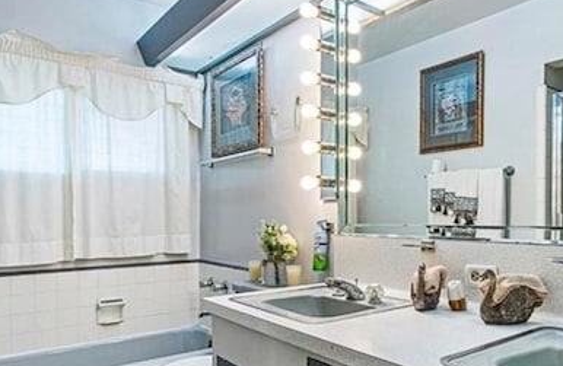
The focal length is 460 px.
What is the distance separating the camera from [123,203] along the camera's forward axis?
10.3 feet

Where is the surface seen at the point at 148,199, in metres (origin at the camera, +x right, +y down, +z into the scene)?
(-0.88, 0.12, 3.24)

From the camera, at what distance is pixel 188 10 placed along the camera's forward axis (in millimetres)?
2719

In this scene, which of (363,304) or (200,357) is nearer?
(363,304)

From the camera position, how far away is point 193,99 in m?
3.44

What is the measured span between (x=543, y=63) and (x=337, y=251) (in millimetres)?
1143

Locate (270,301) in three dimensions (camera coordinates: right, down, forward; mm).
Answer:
(-37, 458, 1769)

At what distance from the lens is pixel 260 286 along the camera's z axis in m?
2.42

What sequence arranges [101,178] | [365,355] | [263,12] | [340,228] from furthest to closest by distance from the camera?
[101,178]
[263,12]
[340,228]
[365,355]

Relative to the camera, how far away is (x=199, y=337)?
3.20 m

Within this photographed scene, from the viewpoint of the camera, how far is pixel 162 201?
10.8ft

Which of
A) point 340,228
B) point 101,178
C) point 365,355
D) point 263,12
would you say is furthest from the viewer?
point 101,178

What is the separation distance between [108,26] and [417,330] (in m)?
2.86

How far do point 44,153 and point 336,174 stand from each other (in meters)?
1.79

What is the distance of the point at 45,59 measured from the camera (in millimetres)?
2942

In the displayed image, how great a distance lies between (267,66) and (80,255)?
5.31 feet

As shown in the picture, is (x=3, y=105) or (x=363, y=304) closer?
(x=363, y=304)

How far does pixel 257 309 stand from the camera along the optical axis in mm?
1545

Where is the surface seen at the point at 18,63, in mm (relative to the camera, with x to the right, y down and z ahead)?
(-1448, -656, 2858)

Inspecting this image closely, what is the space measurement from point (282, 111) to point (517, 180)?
56.6 inches

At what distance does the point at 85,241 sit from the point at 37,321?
1.72 ft

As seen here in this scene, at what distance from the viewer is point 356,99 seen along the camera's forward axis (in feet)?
7.24
